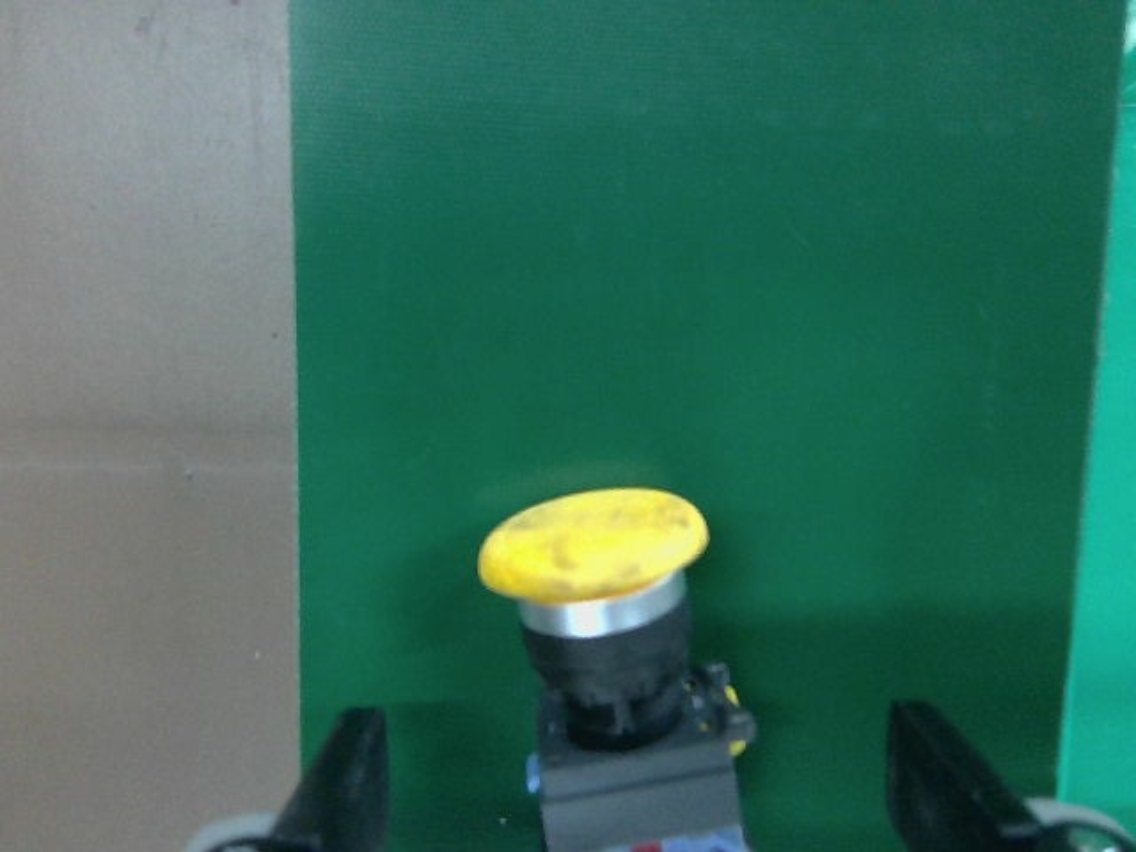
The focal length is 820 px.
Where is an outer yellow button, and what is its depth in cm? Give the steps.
Position in the image: (593, 545)
Edge pixels: (479, 561), (706, 529)
Span in pixels = √((706 − 479)² + (561 − 529)²) = 229 px
Real span ≈ 4.1 cm
Depth = focal length × real span / span in pixels = 820 × 4.1 / 229 = 14.7 cm
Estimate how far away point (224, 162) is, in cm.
21.0
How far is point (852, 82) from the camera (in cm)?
14.2
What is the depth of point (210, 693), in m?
0.228
